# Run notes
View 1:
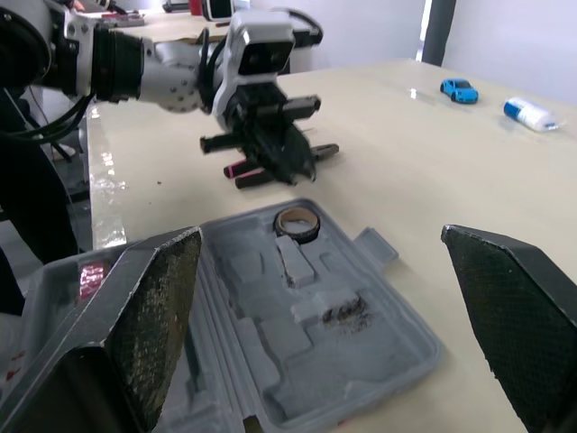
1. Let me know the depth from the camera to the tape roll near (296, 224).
0.327 metres
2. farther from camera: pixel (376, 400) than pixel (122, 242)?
no
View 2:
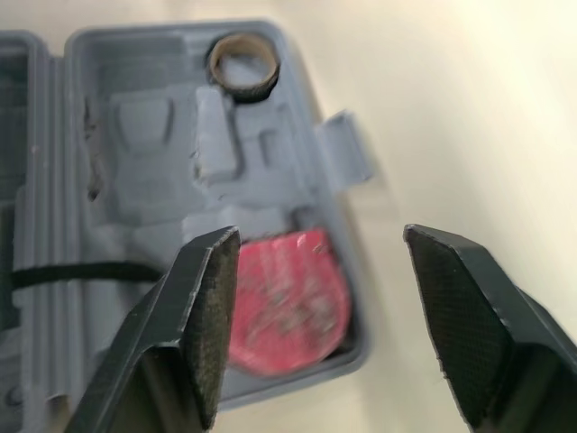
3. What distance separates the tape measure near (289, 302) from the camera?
0.153 metres
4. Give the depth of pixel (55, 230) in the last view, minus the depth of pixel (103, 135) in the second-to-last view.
-0.400 metres
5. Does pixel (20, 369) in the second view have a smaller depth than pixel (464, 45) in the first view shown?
yes
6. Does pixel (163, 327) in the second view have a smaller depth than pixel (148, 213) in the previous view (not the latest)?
yes
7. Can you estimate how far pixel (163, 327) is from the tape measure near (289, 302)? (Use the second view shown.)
0.097 metres
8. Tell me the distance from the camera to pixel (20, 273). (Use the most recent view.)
0.144 metres
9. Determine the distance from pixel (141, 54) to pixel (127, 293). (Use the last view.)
0.130 metres
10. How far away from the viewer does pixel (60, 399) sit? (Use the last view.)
0.132 metres
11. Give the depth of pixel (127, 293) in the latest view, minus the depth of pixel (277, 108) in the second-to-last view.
-0.142 metres
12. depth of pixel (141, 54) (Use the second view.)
0.194 metres
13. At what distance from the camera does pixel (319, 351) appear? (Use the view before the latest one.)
0.224 metres
